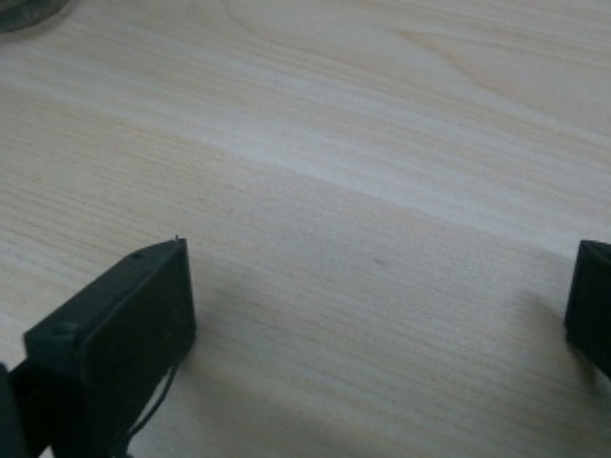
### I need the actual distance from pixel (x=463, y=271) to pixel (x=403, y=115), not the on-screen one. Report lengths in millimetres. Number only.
54

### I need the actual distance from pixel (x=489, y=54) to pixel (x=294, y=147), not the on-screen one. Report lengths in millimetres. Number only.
78

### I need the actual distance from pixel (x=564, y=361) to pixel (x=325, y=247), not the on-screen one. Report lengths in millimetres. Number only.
63

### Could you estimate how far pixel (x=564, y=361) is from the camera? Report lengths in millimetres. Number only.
91

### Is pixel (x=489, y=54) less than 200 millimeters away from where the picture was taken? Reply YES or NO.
YES

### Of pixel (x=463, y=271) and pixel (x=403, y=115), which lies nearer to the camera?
pixel (x=463, y=271)

